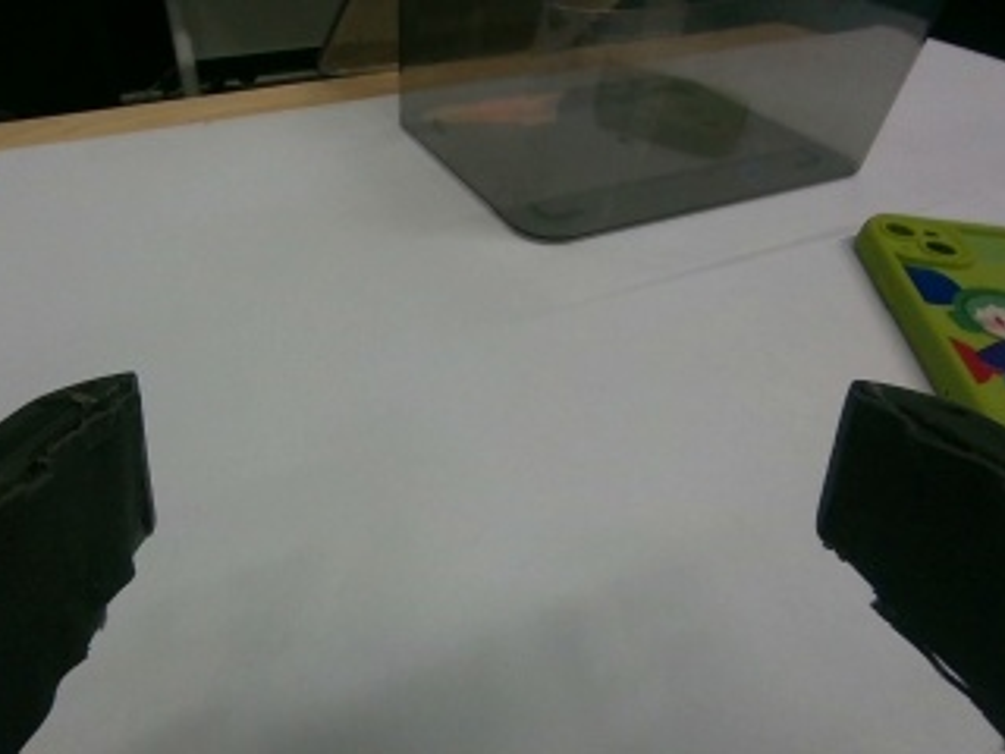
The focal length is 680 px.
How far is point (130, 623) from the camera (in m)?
0.168
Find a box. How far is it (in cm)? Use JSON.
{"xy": [617, 114], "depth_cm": 27.5}
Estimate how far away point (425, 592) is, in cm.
17.7
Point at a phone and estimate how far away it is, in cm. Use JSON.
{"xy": [981, 293], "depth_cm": 27.2}
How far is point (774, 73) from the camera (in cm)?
29.7
